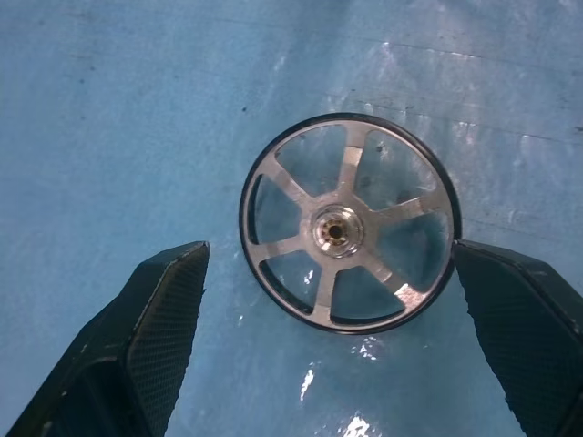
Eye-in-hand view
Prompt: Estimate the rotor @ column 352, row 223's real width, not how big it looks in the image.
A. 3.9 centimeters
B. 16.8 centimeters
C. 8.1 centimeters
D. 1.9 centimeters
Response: C

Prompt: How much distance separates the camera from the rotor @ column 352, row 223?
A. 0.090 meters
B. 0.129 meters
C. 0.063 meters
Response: B

